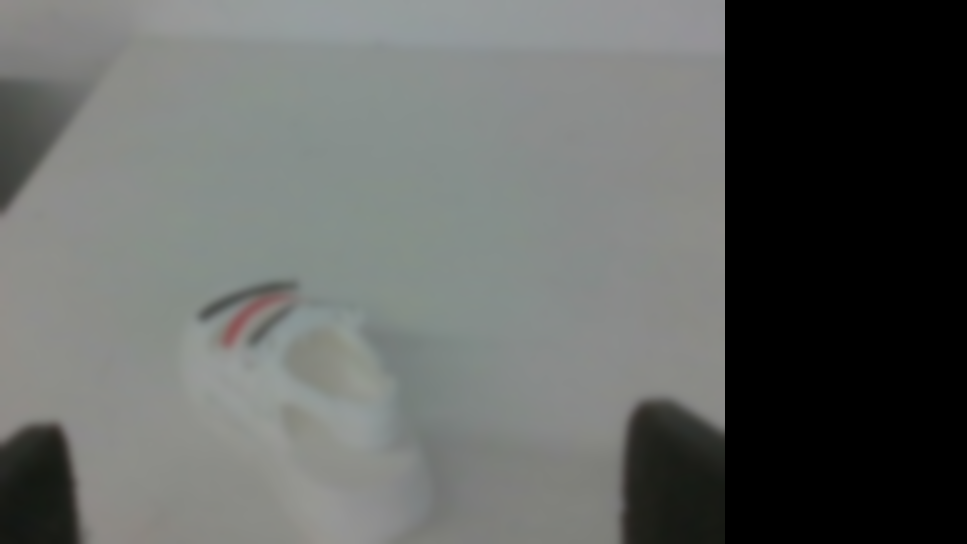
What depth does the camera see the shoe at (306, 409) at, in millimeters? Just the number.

284

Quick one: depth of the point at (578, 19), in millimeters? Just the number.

616

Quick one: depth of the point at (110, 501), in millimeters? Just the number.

308

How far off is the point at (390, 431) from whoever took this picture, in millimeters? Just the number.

288

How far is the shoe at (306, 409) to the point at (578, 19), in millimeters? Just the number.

427

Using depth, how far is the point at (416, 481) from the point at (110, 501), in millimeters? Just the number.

104

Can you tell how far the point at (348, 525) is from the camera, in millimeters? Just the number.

291

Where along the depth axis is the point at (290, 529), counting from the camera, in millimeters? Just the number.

300

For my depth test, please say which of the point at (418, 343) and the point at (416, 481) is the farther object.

point at (418, 343)

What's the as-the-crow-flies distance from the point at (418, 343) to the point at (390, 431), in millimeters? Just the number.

97

